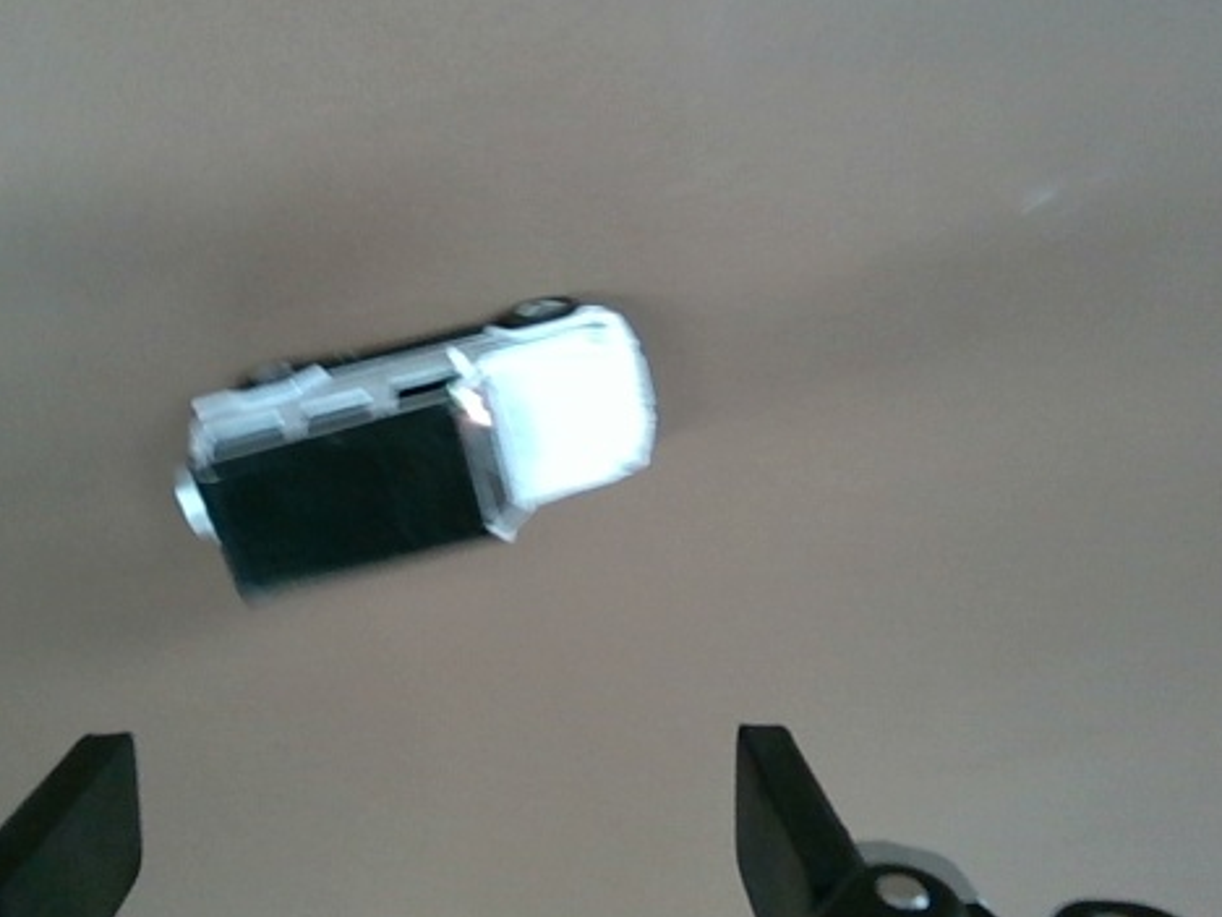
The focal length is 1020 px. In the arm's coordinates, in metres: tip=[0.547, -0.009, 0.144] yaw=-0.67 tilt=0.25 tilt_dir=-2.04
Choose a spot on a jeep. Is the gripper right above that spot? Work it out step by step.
Jeep: at (421, 463)
Going straight down, the gripper lands at: (444, 471)
Offset right in the image: about -0.005 m
Offset up in the image: about 0.002 m
Image right, in the arm's axes = (cos(yaw), sin(yaw)) = (cos(-0.67), sin(-0.67)) = (0.784, -0.621)
Image up, in the arm's axes = (-sin(yaw), cos(yaw)) = (0.621, 0.784)
Move = offset right * image right + offset up * image up = -0.005 * (0.784, -0.621) + 0.002 * (0.621, 0.784) = (-0.003, 0.005) m
Goal = tip + move = (0.547, -0.009) + (-0.003, 0.005) = (0.544, -0.004) m
Length of the move = sqrt((-0.003)^2 + 0.005^2) = 0.006 m
Lined up (within 0.02 m)? 0.006 < 0.02, so yes
